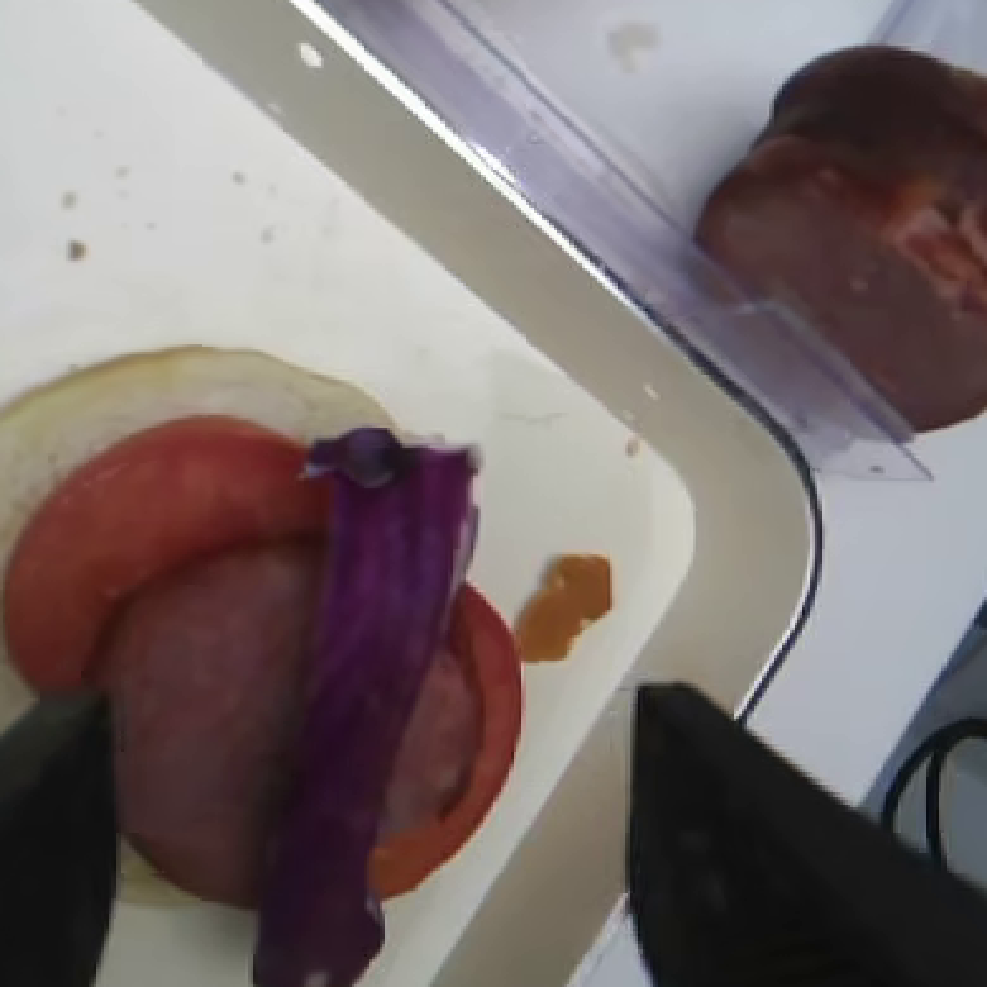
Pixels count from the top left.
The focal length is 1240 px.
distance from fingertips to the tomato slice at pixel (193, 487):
0.075m
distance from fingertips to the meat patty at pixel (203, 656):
0.065m
